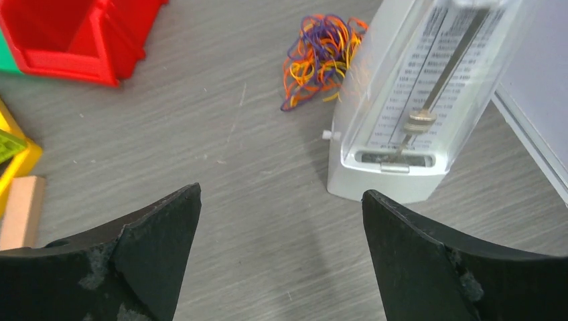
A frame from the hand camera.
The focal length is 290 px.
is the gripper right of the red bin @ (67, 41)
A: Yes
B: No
A: Yes
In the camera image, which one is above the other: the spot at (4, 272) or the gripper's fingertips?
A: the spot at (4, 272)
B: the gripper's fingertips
B: the gripper's fingertips
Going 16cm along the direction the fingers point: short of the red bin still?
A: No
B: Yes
B: Yes
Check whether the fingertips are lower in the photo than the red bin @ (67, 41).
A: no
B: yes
B: yes
